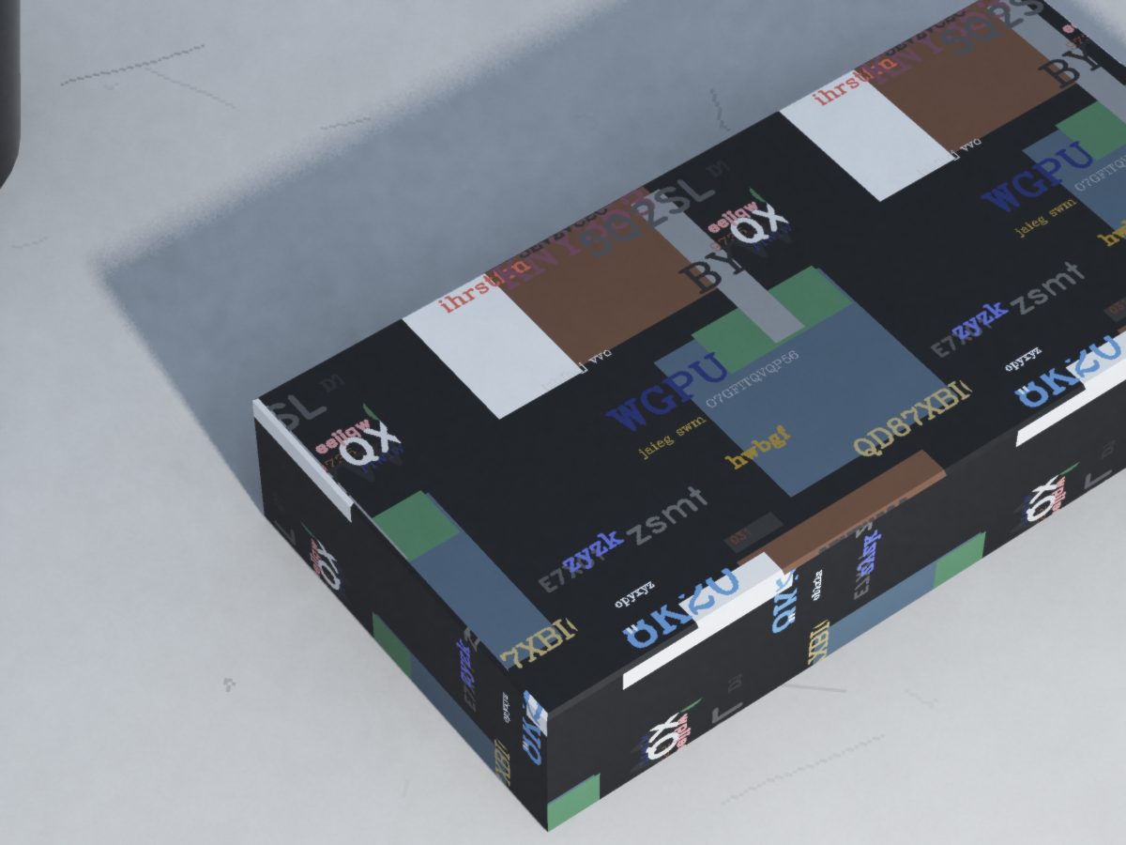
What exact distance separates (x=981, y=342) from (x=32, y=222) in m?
0.195

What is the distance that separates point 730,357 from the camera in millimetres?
652

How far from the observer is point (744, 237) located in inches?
26.41

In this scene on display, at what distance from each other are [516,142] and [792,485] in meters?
0.133

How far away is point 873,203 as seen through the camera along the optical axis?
0.676 m

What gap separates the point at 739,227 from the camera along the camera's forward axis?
672 millimetres

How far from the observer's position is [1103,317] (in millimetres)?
658

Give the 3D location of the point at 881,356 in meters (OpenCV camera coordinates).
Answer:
(0.057, -0.012, 0.652)

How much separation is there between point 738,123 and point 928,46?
0.051m

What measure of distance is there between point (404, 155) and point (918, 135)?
4.30 inches

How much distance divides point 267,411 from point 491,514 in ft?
0.153

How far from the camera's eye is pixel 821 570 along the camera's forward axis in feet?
2.061

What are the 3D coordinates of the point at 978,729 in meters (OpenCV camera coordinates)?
(0.074, 0.054, 0.641)

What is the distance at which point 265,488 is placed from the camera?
66.4 cm

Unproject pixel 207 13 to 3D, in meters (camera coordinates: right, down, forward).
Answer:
(-0.075, -0.086, 0.760)

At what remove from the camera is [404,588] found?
0.627 m

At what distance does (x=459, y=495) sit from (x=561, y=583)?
0.026 meters

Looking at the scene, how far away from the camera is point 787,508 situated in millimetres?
629
